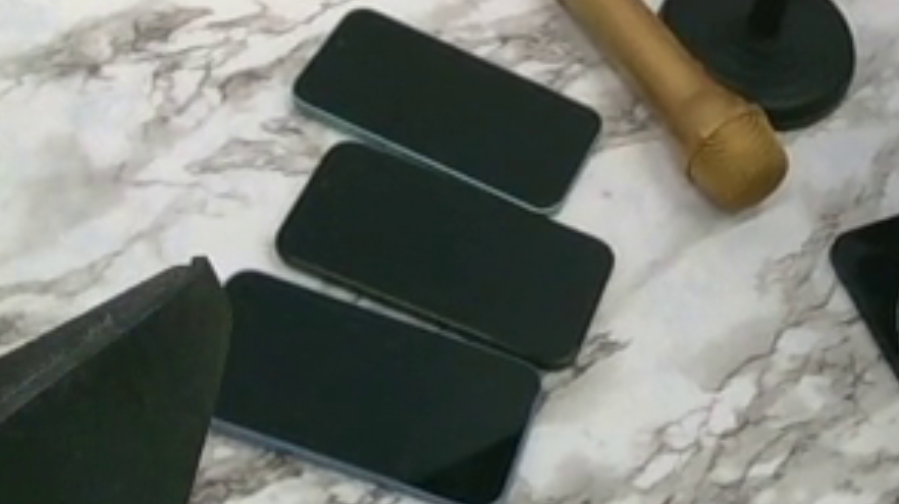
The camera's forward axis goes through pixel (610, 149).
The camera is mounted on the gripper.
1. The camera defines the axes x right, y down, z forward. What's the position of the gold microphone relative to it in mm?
[59, 4, 572]
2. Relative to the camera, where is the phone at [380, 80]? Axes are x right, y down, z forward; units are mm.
[-115, -34, 603]
